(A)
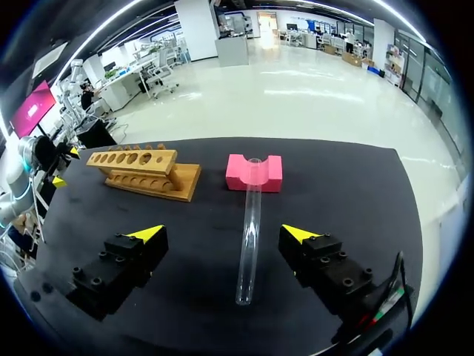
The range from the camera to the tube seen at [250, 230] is twenty centimetres.
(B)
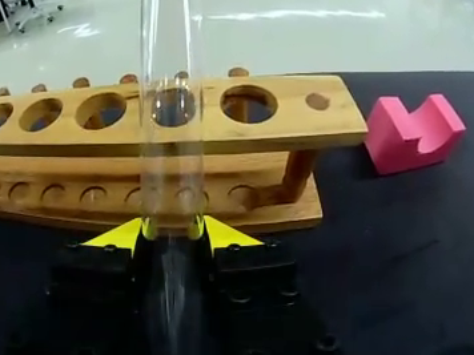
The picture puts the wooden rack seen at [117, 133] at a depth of nine centimetres.
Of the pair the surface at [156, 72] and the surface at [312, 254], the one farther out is the surface at [312, 254].
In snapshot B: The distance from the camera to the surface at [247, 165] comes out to eighteen centimetres.
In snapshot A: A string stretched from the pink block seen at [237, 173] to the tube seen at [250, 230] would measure eight centimetres.
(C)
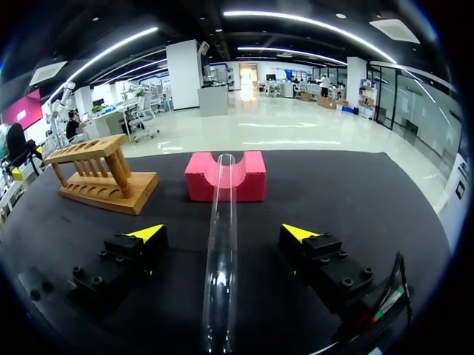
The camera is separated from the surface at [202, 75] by four hundred thirty-nine centimetres.
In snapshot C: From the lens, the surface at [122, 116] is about three hundred seventeen centimetres away.
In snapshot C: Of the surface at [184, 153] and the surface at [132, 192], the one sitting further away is the surface at [184, 153].
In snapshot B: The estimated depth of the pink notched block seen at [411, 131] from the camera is sixteen centimetres.
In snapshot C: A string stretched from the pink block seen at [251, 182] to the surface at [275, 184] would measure five centimetres.
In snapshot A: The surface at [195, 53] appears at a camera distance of three hundred seventy-nine centimetres.
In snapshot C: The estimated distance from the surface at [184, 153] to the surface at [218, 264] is twenty-two centimetres.
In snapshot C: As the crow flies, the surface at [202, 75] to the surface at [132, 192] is five hundred thirty-four centimetres.
